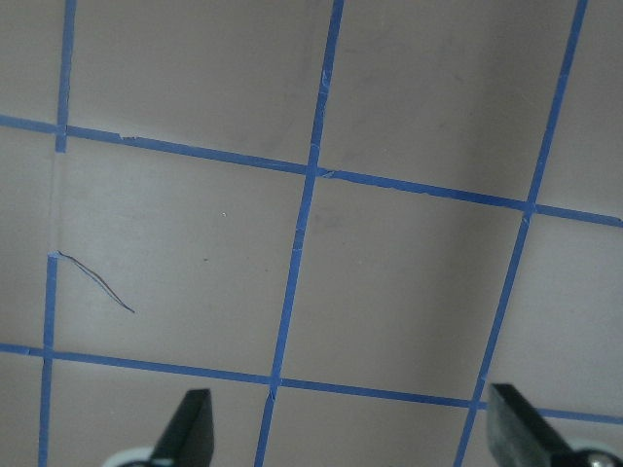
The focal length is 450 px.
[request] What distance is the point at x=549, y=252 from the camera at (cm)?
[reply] 49.6 centimetres
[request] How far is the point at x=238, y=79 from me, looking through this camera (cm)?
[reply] 43.5 centimetres
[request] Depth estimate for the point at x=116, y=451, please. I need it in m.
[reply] 0.515 metres
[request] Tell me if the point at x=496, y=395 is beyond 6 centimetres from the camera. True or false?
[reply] True
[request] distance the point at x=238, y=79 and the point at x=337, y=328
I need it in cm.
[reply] 27.9 centimetres
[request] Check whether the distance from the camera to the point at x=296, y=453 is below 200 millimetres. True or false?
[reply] False
